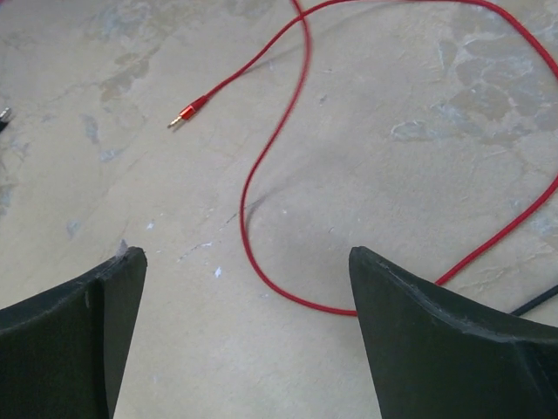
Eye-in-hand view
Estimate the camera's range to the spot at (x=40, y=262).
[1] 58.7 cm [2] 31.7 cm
[2]
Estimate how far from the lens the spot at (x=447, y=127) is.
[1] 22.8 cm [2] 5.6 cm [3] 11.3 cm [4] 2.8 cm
[1]
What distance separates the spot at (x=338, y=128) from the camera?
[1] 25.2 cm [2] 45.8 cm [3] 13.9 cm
[1]
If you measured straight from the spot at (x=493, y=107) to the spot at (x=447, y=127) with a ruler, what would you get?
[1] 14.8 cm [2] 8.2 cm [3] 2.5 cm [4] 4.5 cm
[3]
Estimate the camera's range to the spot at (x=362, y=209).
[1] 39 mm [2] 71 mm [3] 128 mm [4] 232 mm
[4]
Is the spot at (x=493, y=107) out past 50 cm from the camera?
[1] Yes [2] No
[2]
